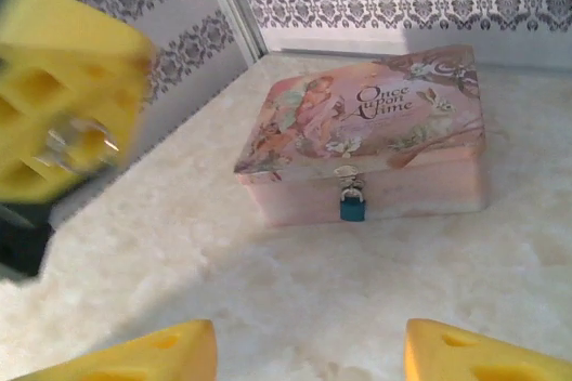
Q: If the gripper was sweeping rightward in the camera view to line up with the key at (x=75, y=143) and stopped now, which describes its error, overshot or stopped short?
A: overshot
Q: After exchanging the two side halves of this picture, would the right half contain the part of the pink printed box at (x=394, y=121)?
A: no
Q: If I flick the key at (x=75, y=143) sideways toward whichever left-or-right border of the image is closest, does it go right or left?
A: left
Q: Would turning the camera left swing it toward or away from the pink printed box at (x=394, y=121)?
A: away from
